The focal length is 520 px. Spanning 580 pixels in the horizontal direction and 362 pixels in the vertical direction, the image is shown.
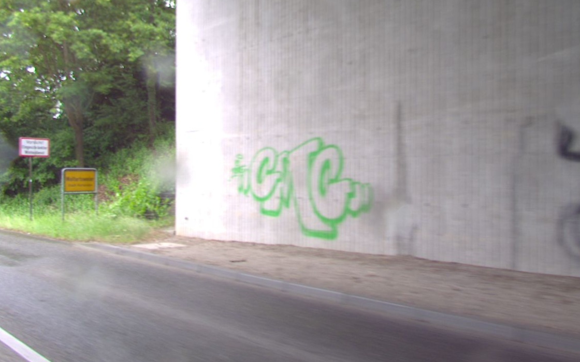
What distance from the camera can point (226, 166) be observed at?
11.7 m

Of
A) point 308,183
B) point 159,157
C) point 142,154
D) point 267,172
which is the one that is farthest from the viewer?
point 142,154

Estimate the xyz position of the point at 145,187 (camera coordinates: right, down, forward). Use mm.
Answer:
(-4801, 229, 17281)

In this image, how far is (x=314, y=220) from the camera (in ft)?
32.0

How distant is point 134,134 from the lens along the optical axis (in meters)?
25.8

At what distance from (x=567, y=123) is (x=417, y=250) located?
2846 millimetres

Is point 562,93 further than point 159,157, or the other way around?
point 159,157

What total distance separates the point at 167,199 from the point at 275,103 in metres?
7.39

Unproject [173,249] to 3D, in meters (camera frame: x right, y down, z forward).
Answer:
(-2.38, 1.35, 10.57)

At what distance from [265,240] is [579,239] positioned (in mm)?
5975

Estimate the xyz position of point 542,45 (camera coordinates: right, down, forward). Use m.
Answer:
(3.35, -1.75, 6.77)

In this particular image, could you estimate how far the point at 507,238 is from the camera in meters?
7.15

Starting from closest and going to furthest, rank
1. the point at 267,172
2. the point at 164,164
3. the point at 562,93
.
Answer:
the point at 562,93 → the point at 267,172 → the point at 164,164

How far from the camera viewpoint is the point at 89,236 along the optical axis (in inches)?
482

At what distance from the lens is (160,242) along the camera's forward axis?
12.0m

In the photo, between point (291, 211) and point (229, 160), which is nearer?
point (291, 211)

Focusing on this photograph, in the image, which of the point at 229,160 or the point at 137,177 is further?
the point at 137,177

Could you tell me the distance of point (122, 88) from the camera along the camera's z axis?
29.1 m

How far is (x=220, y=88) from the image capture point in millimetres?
11842

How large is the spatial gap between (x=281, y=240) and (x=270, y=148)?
1850 millimetres

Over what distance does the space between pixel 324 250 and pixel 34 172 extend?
18708 millimetres

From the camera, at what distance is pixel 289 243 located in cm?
1023

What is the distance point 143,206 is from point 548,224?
12.0 m
